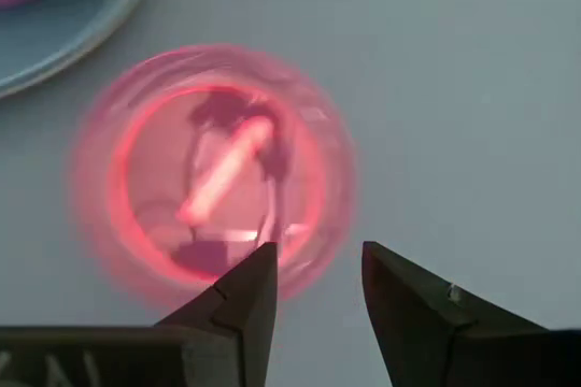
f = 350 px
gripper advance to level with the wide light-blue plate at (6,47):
9 cm.
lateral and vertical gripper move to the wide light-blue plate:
Left by 15 cm; up by 6 cm.
